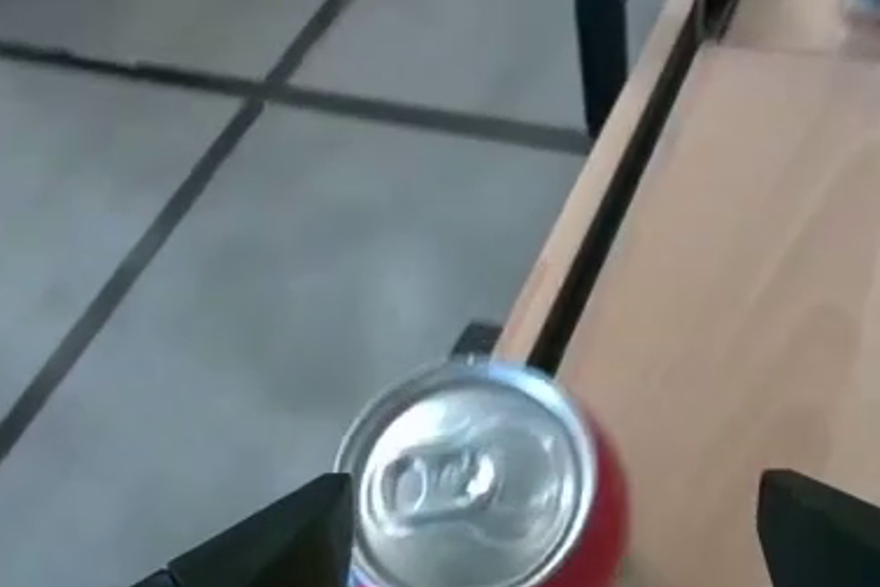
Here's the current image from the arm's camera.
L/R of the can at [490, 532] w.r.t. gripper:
left
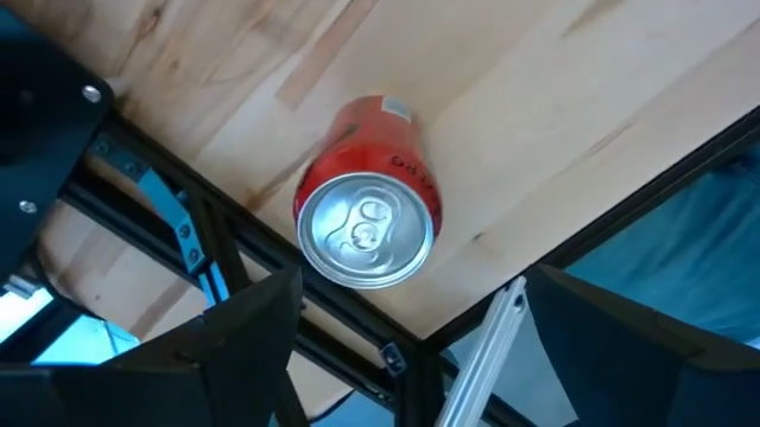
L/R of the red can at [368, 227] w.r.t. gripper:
left
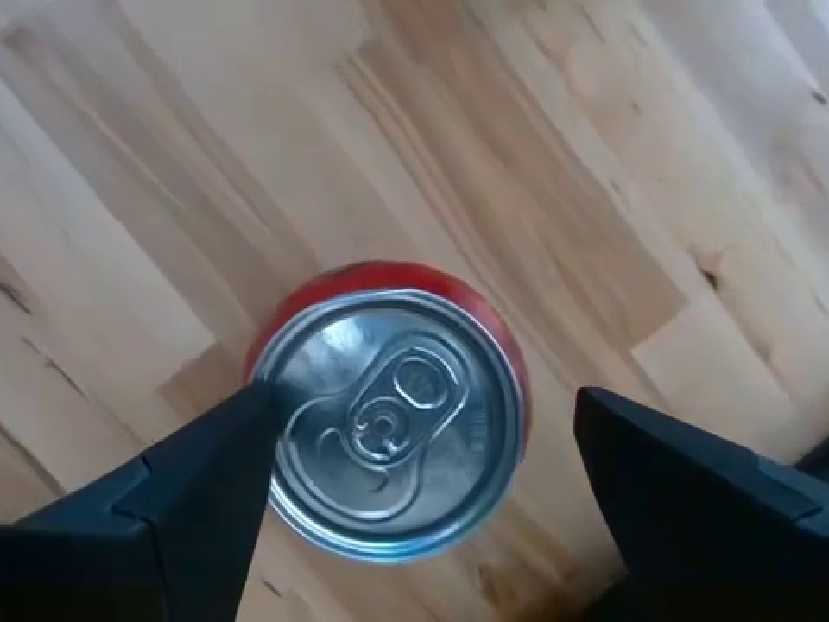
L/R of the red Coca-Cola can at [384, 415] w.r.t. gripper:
left
